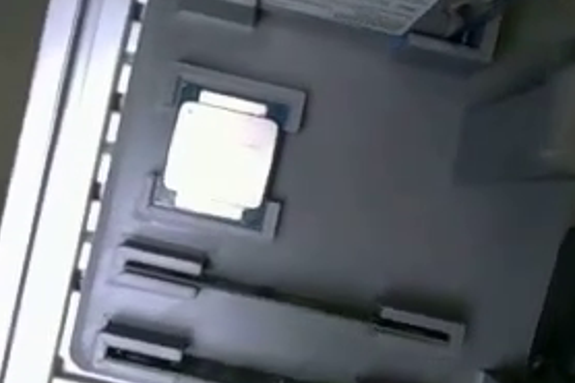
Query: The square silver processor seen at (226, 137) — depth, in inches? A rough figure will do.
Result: Somewhere near 13 inches.
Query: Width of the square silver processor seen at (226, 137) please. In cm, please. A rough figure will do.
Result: Best guess: 4 centimeters.
